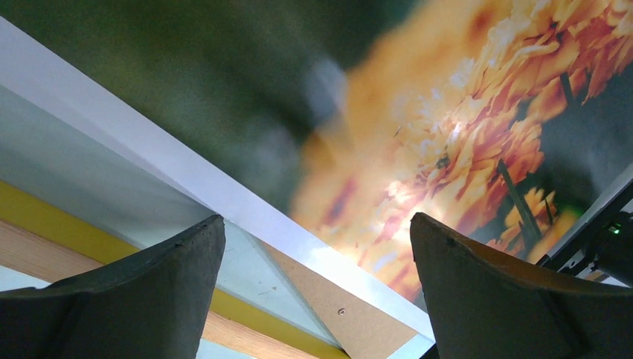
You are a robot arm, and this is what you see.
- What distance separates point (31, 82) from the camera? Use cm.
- Depth: 10 centimeters.
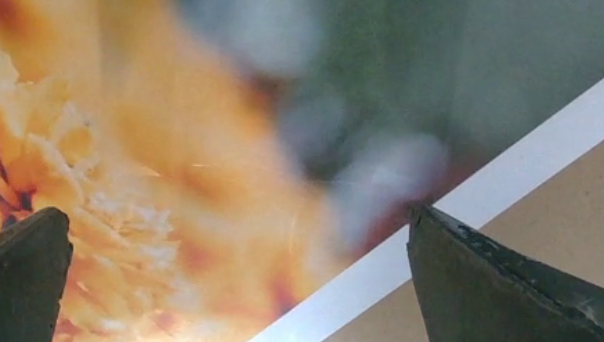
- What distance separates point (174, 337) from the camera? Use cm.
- Depth: 20 centimeters.
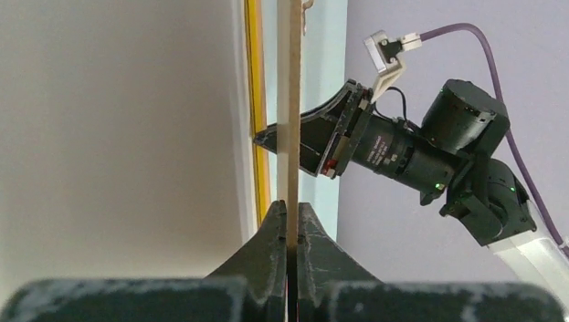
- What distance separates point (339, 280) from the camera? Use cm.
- Depth: 8 centimeters.
